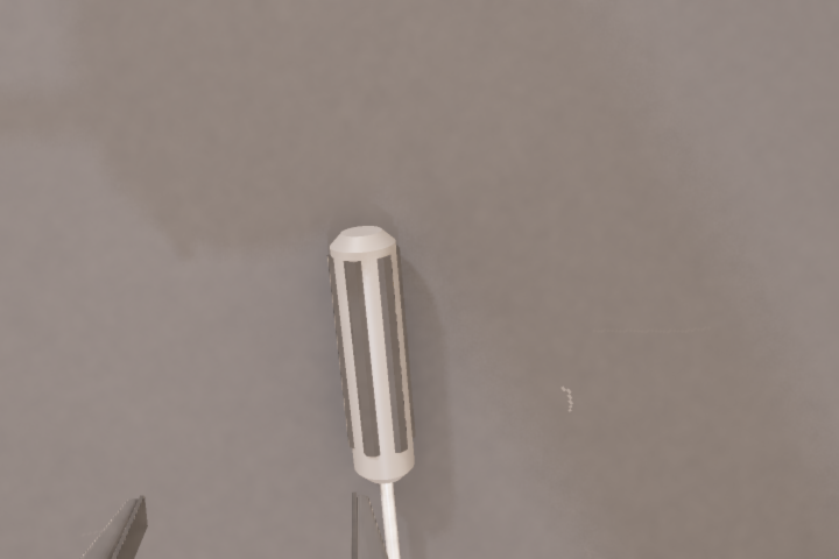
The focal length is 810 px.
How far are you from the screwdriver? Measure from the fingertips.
6.2 cm
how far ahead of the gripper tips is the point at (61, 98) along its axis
7.2 cm
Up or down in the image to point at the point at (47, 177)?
Up
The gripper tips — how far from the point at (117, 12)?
11.5 cm
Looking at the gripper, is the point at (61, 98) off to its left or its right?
Left
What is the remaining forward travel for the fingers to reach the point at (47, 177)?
7.2 cm
